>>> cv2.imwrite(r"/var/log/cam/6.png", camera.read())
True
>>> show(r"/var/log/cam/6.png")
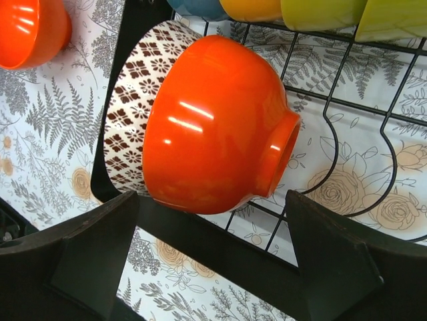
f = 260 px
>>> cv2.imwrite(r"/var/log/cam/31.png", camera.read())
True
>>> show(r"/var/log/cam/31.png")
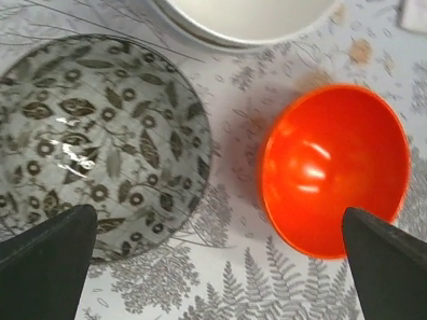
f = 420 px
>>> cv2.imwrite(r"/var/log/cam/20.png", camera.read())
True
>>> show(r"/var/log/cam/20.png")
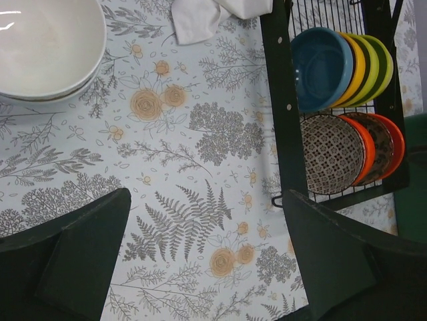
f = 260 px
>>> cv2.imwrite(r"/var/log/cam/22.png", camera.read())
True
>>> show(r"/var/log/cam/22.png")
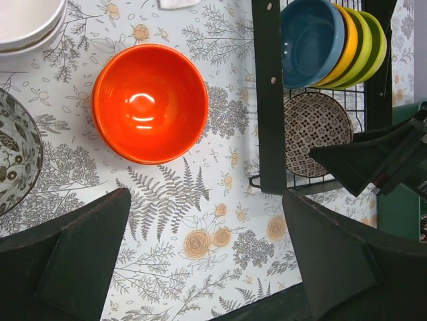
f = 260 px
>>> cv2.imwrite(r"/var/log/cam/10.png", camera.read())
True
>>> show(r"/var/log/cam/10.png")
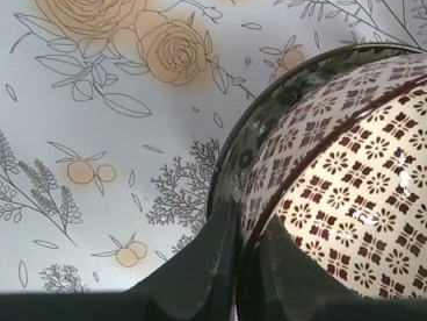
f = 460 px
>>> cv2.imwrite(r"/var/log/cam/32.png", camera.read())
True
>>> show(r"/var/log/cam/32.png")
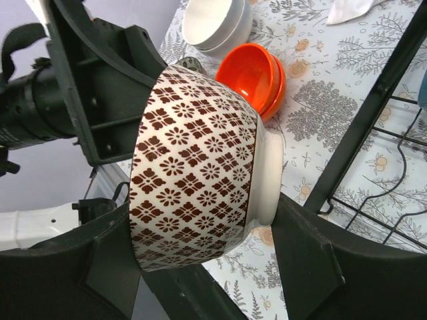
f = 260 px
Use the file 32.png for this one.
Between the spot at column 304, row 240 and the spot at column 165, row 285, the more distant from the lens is the spot at column 165, row 285.
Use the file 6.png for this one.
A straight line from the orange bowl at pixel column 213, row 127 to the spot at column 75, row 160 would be 27cm long.
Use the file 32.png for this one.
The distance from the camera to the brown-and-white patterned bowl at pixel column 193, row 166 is 10cm.
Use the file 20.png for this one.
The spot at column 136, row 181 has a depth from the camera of 32cm.
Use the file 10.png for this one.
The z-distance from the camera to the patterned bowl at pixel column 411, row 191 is 17cm.
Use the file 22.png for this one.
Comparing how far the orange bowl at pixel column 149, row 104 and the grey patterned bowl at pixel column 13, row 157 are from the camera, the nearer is the grey patterned bowl.
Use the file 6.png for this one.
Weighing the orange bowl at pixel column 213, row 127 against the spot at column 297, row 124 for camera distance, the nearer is the orange bowl at pixel column 213, row 127.
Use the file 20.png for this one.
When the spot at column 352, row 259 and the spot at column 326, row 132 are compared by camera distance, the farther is the spot at column 326, row 132.
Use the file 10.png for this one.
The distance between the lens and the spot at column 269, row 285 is 9cm.
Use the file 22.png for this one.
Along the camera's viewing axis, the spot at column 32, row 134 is 22cm out.
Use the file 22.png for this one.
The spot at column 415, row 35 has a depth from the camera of 66cm.
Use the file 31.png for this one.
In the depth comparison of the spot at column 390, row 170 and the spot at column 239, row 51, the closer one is the spot at column 239, row 51.
